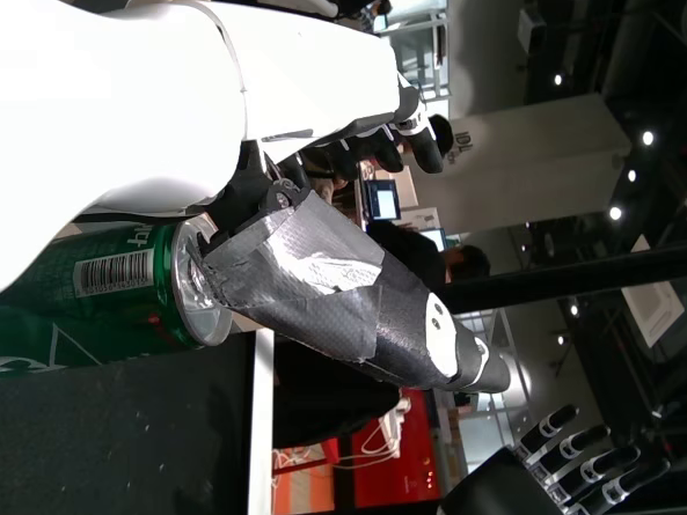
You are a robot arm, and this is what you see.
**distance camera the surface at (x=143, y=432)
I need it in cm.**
It's 33.9 centimeters away.

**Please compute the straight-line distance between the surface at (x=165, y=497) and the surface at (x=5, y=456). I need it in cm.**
About 15.4 centimeters apart.

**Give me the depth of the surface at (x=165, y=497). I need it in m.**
Somewhere near 0.350 meters.

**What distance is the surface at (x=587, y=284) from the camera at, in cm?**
It's roughly 67.6 centimeters from the lens.

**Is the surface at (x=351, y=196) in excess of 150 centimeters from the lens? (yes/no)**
Yes

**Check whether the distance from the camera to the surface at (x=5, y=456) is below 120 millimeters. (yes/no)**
No

